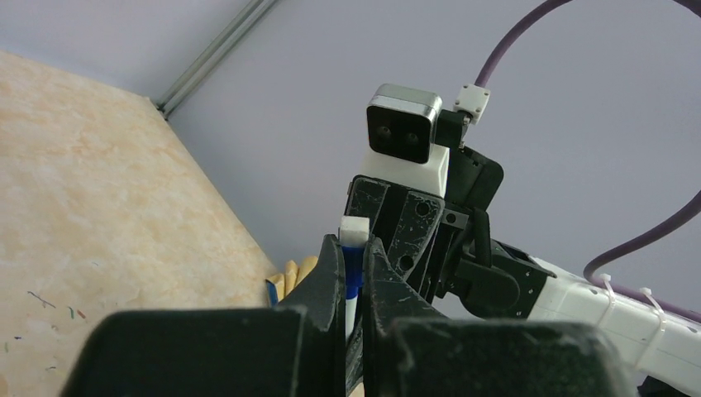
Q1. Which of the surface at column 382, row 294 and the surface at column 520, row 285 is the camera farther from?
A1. the surface at column 520, row 285

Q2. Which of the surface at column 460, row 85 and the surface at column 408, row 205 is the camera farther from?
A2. the surface at column 460, row 85

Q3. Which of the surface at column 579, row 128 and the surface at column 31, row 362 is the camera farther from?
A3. the surface at column 579, row 128

